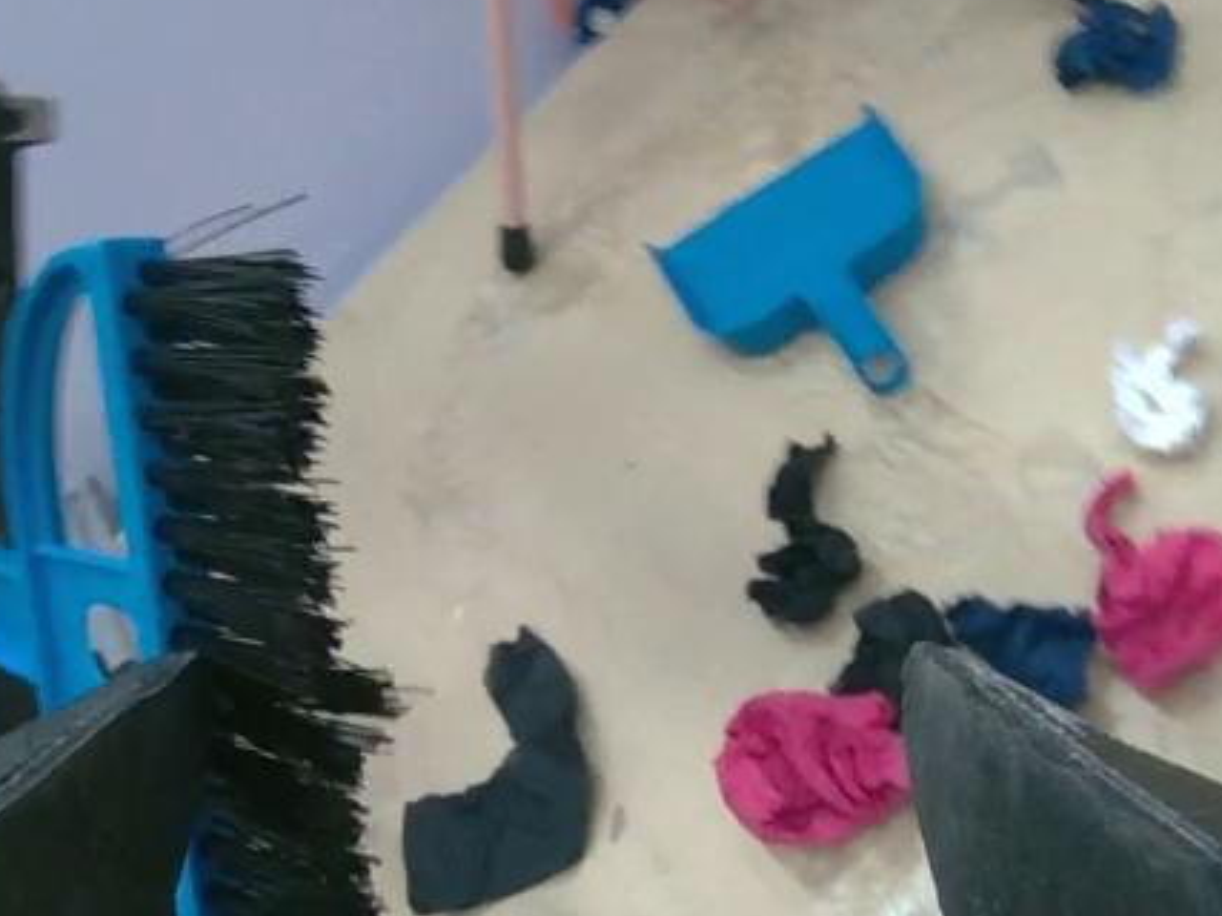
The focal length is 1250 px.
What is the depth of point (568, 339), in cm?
64.2
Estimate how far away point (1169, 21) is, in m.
0.517
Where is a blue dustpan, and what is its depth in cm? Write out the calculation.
Location: (771, 273)
Opposite edges: (728, 348), (924, 224)
Apparent span = sqrt((924 - 728)**2 + (348 - 224)**2) = 232 px
Real span ~ 9.7 cm
Distance from the camera = focal length * real span / apparent span = 1250 * 9.7 / 232 = 52.3 cm
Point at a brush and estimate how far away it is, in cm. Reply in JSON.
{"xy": [216, 588], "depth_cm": 14.6}
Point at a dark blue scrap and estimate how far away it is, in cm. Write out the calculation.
Location: (1117, 47)
Opposite edges: (1061, 44), (1178, 49)
Apparent span = sqrt((1178 - 1061)**2 + (49 - 44)**2) = 117 px
Real span ~ 4.6 cm
Distance from the camera = focal length * real span / apparent span = 1250 * 4.6 / 117 = 49.1 cm
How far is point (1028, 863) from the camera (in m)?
0.104
